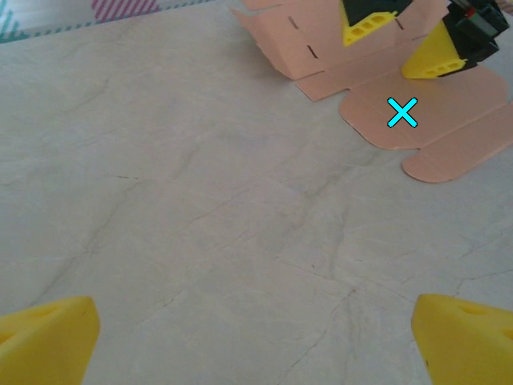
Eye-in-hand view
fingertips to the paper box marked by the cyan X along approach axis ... 26 centimeters
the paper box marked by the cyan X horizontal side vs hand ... right
